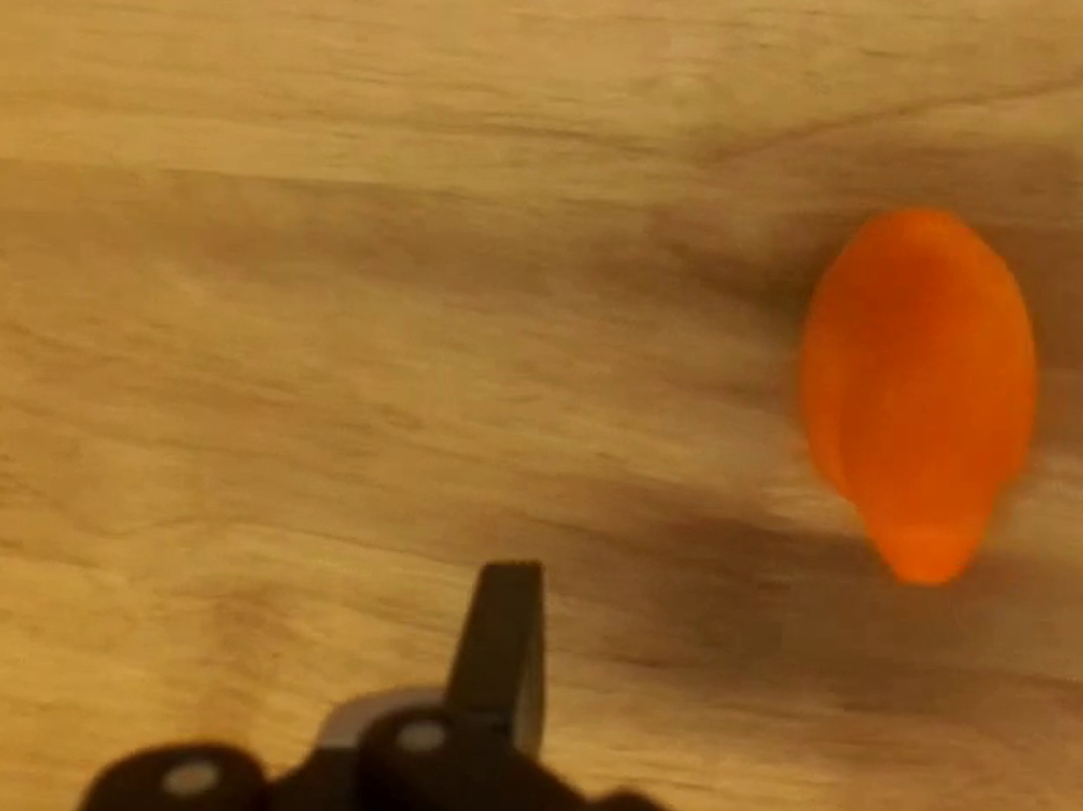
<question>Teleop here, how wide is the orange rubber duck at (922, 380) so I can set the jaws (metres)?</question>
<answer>0.034 m</answer>
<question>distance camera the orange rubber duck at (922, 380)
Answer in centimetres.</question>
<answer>17.8 cm</answer>
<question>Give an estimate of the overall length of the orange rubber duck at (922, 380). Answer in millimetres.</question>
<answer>56 mm</answer>
